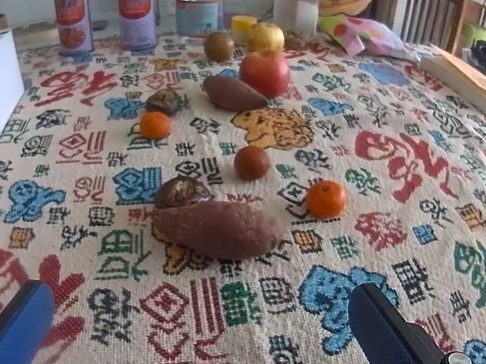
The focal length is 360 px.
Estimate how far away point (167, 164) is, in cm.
33.9
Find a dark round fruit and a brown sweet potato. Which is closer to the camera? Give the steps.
Dark round fruit: pixel (249, 163), depth ~ 30.7 cm
Brown sweet potato: pixel (211, 228), depth ~ 23.8 cm
Depths: 23.8 < 30.7
Answer: brown sweet potato
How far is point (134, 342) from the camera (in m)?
0.202
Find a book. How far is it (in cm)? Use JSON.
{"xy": [451, 70], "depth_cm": 52.4}
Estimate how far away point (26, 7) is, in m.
2.451
